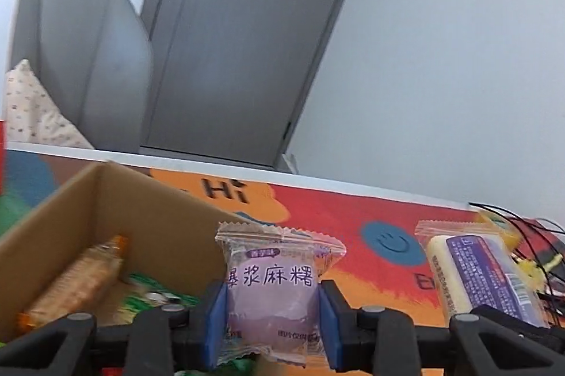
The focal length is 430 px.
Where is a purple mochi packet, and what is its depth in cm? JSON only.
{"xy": [273, 298], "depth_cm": 13.1}
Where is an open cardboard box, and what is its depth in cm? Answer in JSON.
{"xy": [60, 229], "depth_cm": 24.5}
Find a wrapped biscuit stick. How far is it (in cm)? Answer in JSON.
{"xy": [77, 286], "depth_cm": 24.3}
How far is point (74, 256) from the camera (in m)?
0.277
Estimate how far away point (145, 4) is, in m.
1.651
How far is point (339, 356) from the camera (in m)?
0.100
